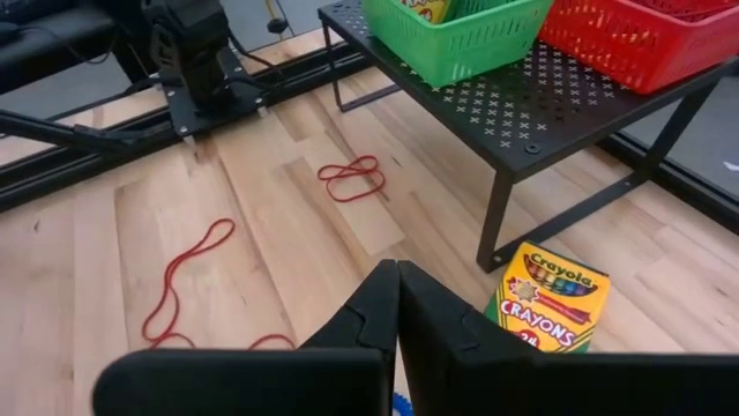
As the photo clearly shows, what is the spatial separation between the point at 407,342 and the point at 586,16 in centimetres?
28.6

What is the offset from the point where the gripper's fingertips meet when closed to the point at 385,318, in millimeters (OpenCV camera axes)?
(-7, 2, -40)

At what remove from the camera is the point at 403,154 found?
1.483 feet

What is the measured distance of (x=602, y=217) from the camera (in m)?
0.364

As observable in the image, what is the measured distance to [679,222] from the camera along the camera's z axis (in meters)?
0.351

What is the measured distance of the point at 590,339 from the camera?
267mm

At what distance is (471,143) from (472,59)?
6.9 centimetres

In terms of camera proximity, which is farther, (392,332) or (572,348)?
(572,348)

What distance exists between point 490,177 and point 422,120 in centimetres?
12.9

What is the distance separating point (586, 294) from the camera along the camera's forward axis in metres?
0.289

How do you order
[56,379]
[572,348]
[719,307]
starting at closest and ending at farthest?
1. [572,348]
2. [719,307]
3. [56,379]

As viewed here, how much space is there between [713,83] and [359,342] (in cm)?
38.3

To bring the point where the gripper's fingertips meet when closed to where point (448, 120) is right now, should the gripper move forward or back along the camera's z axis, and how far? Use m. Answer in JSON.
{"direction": "forward", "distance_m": 0.165}

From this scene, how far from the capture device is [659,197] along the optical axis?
37.2 centimetres

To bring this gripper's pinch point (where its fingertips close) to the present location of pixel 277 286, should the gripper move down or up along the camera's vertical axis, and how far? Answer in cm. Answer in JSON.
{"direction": "down", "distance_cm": 5.3}

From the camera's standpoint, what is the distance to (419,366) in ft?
0.257

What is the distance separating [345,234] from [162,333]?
0.629ft

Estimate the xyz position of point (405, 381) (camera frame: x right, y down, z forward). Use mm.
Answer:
(31, 132, 287)

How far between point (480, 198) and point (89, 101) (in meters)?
0.664

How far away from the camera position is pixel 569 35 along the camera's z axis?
286mm

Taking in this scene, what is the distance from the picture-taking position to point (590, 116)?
257 mm

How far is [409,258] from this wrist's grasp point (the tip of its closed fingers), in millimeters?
253

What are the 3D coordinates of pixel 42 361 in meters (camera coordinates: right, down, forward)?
(-0.289, 0.134, 0.331)

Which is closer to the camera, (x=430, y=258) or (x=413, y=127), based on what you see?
(x=430, y=258)

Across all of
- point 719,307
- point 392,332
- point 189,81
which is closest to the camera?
point 392,332

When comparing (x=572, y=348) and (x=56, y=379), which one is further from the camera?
(x=56, y=379)

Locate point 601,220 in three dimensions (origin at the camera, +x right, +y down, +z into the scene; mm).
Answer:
(229, 10, 362)
